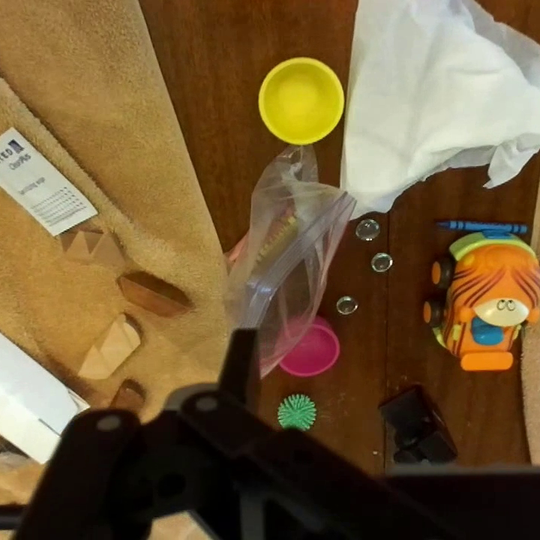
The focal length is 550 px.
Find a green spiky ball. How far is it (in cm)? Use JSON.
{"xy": [297, 407], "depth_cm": 55.7}
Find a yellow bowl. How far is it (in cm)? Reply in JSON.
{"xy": [300, 92], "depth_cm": 39.8}
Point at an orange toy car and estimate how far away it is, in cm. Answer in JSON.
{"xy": [490, 274], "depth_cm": 45.7}
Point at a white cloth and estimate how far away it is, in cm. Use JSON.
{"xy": [454, 106], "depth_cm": 41.3}
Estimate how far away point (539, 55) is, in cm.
41.4
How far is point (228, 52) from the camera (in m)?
0.399
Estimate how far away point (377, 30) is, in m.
0.393
